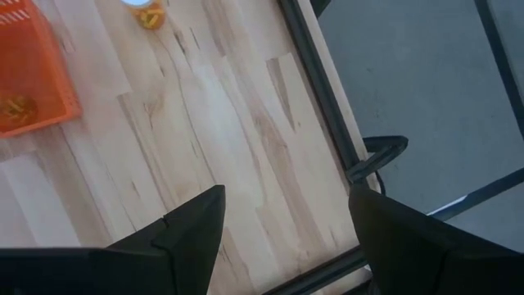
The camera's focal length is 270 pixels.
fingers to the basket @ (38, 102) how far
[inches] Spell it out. fourteen inches
